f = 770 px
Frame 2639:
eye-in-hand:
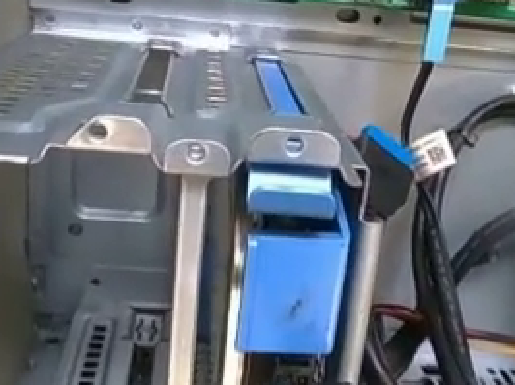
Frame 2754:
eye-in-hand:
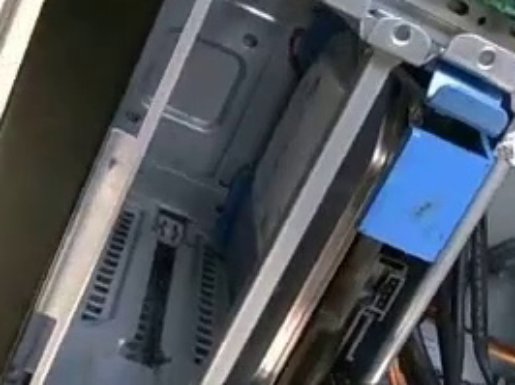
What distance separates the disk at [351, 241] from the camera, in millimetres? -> 179 mm.
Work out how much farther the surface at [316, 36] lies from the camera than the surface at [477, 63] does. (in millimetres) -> 145 mm.
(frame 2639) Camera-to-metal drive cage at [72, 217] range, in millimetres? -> 316 mm.
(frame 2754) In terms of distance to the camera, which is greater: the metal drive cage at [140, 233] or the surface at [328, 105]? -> The metal drive cage at [140, 233].
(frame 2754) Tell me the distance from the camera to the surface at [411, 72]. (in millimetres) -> 171 mm.
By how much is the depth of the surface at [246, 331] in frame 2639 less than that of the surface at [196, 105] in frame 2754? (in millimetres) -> 165 mm.
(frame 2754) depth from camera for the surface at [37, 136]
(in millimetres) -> 146 mm.
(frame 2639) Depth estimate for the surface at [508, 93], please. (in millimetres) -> 306 mm.
